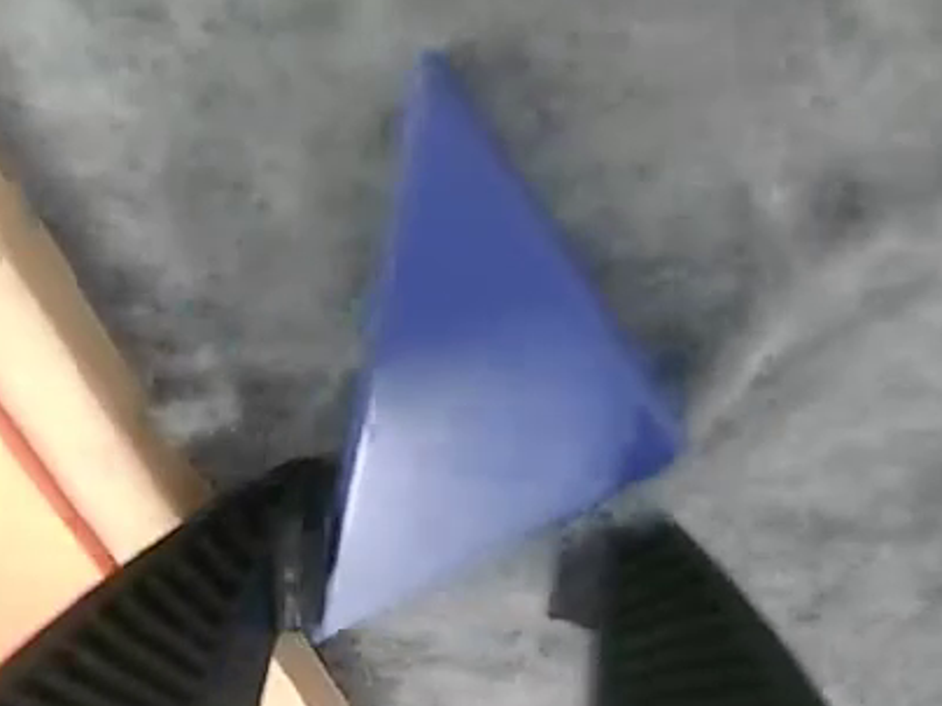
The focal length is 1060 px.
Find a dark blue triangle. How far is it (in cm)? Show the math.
Position in the image: (493, 355)
Edges: (363, 345), (675, 424)
Apparent size = √((675 − 363)² + (424 − 345)²) = 322 px
Physical size ≈ 3.3 cm
Depth = focal length × physical size ÷ apparent size = 1060 × 3.3 ÷ 322 = 10.9 cm
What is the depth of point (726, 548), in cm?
12.8
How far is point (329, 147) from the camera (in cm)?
10.4
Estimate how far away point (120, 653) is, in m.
0.093
